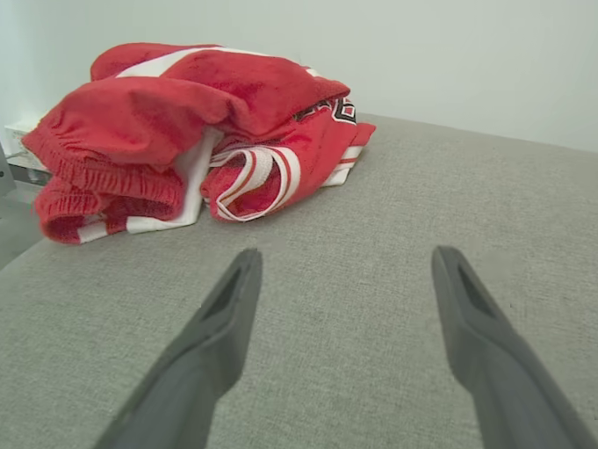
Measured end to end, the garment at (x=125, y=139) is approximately 23.9 cm.
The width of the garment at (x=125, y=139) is 10.3 cm.
